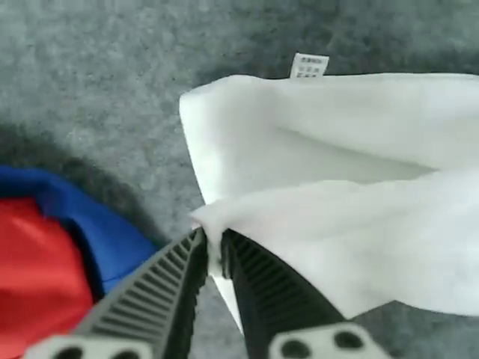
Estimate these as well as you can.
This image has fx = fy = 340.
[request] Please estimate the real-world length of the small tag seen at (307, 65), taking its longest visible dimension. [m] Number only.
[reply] 0.017
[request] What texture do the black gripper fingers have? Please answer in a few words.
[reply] Ridged, with parallel grooves
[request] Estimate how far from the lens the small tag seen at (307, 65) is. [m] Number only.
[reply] 0.164
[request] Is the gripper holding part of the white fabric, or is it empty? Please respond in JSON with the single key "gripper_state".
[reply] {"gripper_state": "holding part of the white fabric"}
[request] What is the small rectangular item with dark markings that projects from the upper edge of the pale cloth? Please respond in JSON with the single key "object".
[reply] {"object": "tag"}
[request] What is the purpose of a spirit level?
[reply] A spirit level is used to check whether a surface is perfectly horizontal or vertical.
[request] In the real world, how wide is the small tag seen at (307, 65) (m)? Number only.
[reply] 0.011
